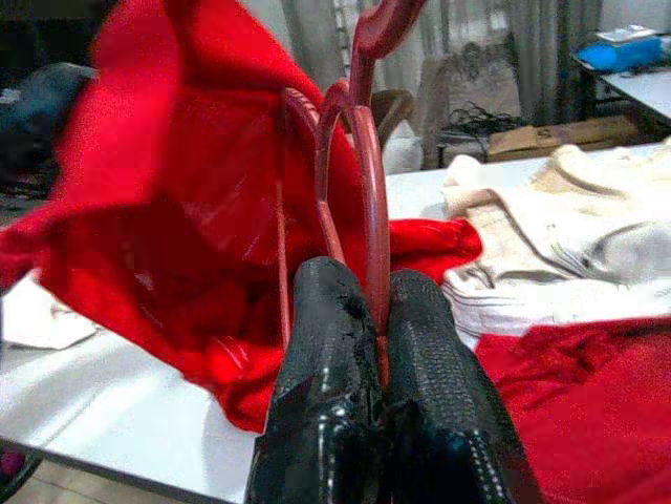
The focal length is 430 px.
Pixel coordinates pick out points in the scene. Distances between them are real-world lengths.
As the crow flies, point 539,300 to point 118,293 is 11.4 inches.
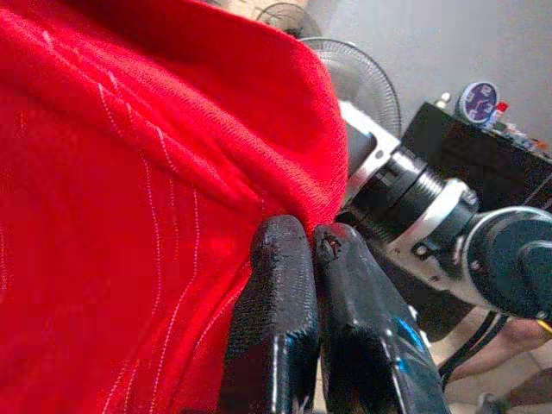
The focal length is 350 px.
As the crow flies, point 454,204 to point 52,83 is 8.3 inches.
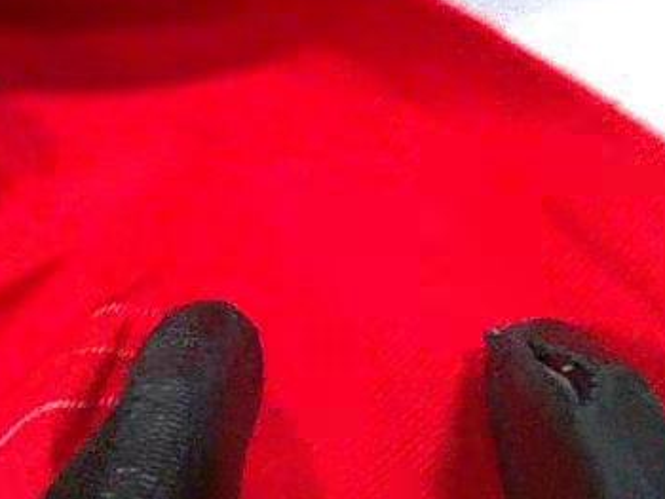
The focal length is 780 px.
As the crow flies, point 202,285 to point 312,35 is 1.8 inches.
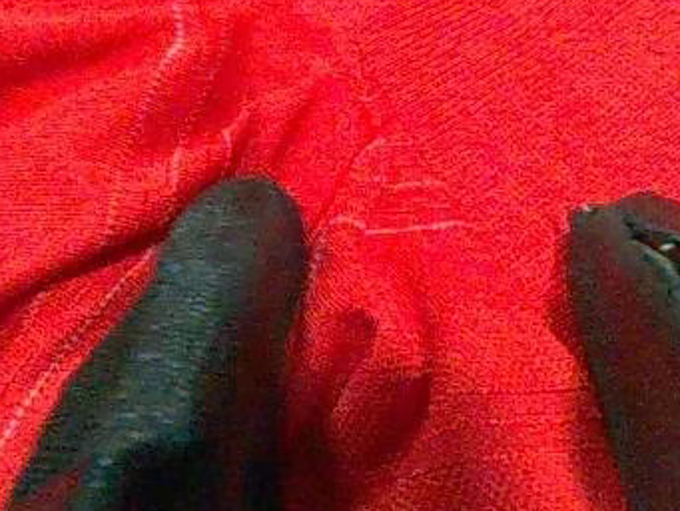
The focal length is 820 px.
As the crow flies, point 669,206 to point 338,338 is 1.6 inches.
